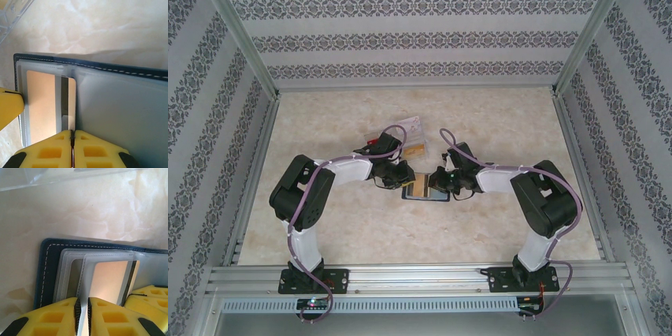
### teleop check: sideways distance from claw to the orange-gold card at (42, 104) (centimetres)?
2.5 centimeters left

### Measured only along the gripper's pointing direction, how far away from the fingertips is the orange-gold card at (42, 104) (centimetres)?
2.5 centimeters

